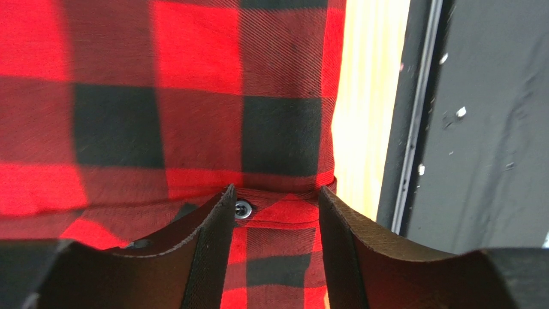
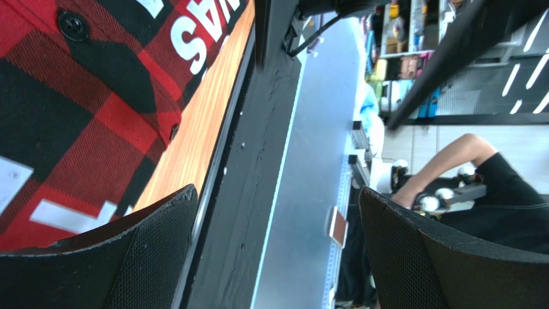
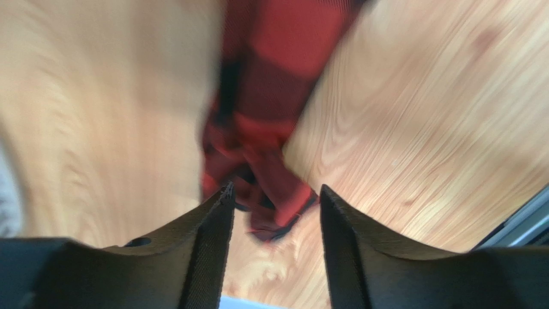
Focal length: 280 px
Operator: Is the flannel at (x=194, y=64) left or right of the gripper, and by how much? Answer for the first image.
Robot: Looks like 4.1cm to the left.
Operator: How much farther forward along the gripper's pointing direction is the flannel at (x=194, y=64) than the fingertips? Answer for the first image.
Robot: It's 4.2cm.
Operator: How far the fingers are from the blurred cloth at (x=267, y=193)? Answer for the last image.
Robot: approx 5.5cm
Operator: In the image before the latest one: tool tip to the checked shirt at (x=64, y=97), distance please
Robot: roughly 11.3cm
